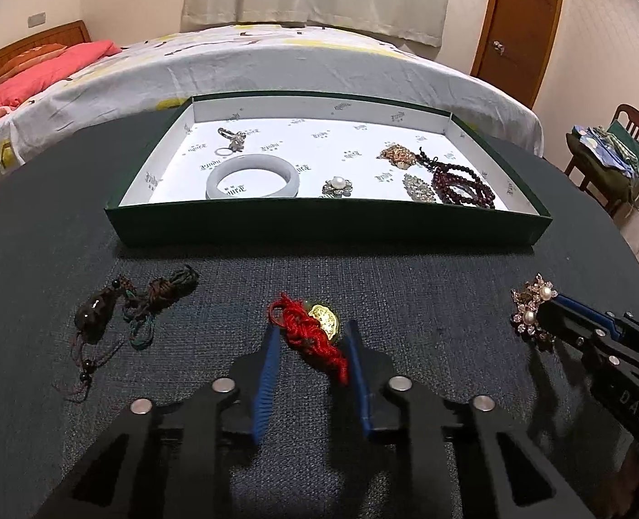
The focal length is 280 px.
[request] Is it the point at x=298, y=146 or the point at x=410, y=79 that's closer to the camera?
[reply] The point at x=298, y=146
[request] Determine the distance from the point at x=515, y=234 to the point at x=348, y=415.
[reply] 18.3 cm
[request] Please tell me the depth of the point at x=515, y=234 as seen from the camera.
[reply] 18.1 cm
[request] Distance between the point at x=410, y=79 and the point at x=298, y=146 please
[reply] 33.8 cm
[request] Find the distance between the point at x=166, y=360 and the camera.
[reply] 11.3 cm
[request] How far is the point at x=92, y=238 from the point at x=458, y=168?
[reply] 31.8 cm
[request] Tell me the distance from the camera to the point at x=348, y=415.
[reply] 10.8 cm
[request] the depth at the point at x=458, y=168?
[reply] 23.2 cm
